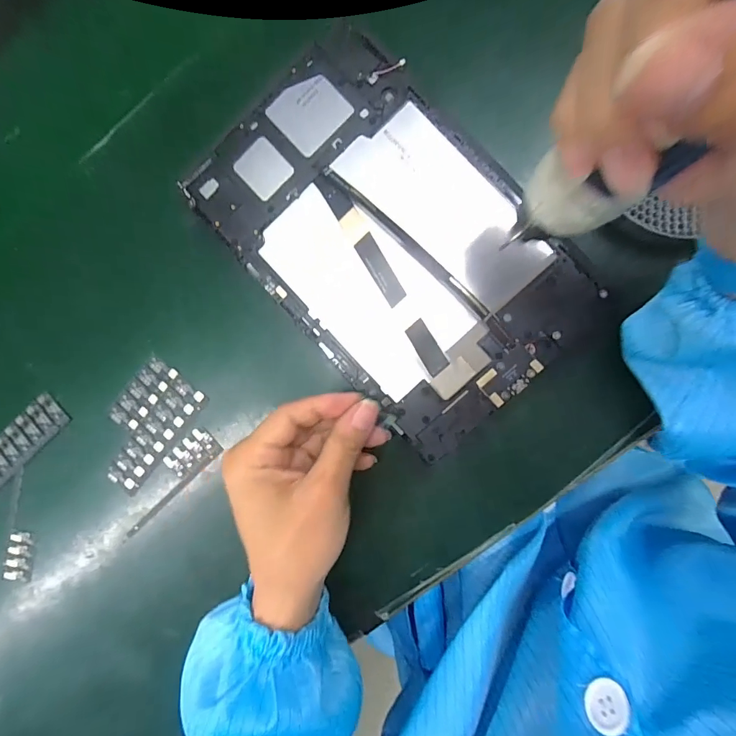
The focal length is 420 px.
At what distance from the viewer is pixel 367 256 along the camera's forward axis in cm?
26.1

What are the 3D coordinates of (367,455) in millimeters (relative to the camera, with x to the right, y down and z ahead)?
(-1, 54, 263)

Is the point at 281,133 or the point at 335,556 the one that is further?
the point at 281,133

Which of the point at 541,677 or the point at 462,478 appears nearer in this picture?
the point at 541,677

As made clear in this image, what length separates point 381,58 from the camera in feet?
0.834

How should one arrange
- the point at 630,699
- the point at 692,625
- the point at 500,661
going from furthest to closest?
the point at 500,661 > the point at 692,625 > the point at 630,699

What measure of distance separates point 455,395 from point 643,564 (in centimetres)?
17.7

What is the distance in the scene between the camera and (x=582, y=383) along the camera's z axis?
260 mm

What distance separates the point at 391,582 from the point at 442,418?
0.423ft

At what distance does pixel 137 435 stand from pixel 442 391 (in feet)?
0.719

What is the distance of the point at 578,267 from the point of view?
249 mm

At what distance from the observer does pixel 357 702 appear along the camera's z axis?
0.241 meters

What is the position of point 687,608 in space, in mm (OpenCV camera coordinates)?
(180, 135, 238)

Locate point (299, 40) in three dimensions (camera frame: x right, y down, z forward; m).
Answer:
(-0.043, -0.206, 0.265)

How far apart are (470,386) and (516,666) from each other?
0.544ft

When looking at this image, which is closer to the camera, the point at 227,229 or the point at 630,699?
the point at 630,699

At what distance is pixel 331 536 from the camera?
0.698 ft

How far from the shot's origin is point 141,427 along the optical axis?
0.304 metres

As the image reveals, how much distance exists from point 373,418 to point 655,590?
0.206 metres

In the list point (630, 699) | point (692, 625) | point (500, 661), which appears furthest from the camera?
point (500, 661)

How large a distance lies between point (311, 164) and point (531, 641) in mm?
324

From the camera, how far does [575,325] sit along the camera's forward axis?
0.250 metres

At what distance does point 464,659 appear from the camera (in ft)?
0.816
